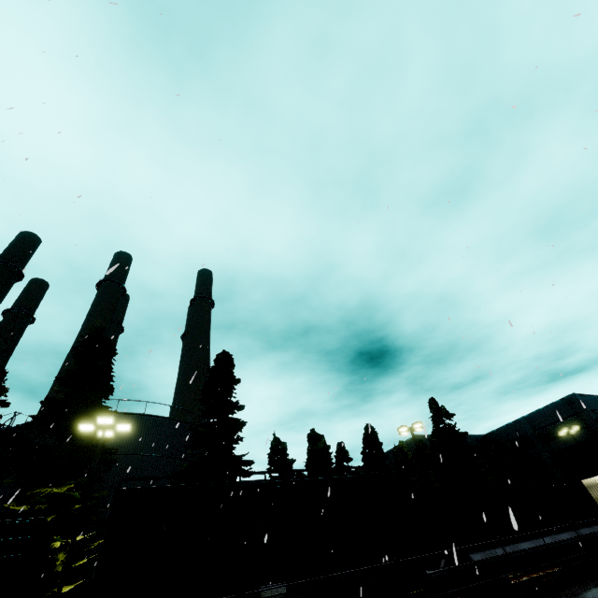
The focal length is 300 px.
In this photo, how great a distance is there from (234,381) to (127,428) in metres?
9.63

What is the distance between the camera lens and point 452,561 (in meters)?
12.4

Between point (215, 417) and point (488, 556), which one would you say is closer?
point (488, 556)

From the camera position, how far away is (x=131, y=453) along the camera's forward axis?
2244cm

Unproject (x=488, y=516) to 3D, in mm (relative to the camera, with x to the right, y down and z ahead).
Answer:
(9067, 10410, 14328)

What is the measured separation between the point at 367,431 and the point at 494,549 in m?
27.8

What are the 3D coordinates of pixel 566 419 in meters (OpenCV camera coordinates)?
(38.50, 17.27, 43.00)

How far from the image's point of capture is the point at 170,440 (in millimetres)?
24875

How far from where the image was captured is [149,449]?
23.3 metres

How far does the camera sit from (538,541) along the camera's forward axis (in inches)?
564

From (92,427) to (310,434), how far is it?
31.9m

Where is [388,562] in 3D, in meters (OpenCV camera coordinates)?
(3.02, 8.93, 10.12)

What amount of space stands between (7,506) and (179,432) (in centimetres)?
1196

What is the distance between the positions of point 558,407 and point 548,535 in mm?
39233

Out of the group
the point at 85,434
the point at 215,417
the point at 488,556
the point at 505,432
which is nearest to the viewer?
the point at 488,556

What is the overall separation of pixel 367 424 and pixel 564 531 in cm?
2674

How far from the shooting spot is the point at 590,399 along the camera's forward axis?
44031mm

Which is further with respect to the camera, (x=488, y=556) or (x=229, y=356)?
(x=229, y=356)

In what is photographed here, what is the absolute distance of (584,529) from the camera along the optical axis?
15914 millimetres

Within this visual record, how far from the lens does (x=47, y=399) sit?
1891cm

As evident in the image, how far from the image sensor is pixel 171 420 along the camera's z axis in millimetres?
25875

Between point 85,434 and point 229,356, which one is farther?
point 229,356

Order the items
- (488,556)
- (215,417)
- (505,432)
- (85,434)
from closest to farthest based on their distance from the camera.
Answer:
(488,556) → (85,434) → (215,417) → (505,432)
